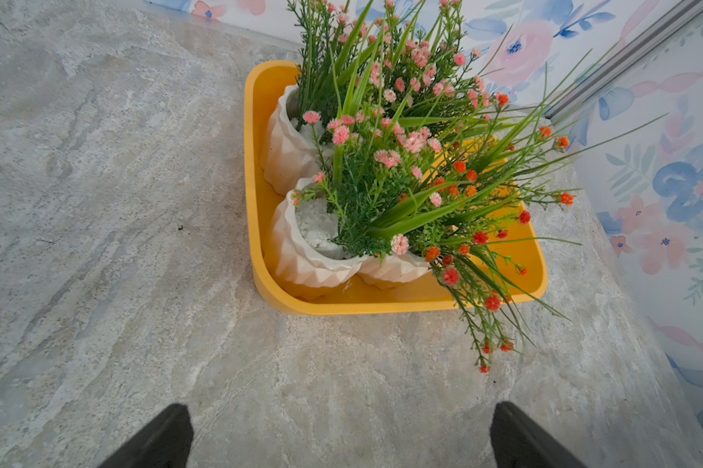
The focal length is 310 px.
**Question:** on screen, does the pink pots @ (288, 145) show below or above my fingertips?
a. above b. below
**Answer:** a.

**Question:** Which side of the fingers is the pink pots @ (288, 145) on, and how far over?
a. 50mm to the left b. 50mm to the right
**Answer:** a.

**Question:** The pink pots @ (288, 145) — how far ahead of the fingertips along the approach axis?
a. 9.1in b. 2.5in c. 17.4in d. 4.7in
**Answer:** a.

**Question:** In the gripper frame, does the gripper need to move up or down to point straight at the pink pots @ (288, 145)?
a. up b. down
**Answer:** a.

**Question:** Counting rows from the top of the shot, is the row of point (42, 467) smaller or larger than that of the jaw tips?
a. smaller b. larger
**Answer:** b.

